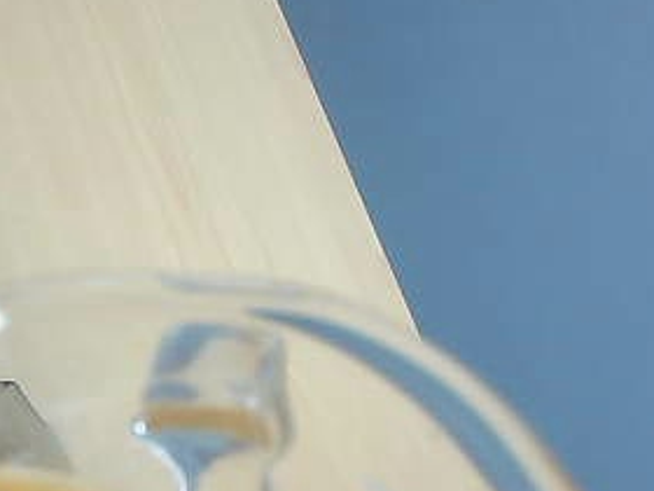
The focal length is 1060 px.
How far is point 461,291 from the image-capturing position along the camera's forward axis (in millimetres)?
673

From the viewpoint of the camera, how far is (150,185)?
0.54 m

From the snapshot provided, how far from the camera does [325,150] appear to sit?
71.2cm

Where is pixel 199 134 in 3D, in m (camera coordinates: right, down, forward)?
(-0.072, -0.063, 0.598)

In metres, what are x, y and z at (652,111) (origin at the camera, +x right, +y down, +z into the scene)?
(0.184, -0.076, 0.612)

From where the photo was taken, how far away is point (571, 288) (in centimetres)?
63.1

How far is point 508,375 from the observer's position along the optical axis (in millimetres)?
651

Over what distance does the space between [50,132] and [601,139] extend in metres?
0.32

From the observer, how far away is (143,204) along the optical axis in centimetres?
52.7

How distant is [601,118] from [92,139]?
295mm

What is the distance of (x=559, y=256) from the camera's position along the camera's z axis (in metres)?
0.64

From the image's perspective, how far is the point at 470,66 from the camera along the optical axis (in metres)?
0.68

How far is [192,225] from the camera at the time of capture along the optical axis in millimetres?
550

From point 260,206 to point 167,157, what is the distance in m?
0.07

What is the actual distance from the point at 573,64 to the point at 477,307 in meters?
0.16

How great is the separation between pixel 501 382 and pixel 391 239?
0.12 metres

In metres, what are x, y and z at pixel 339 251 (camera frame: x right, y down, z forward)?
(0.008, 0.004, 0.658)
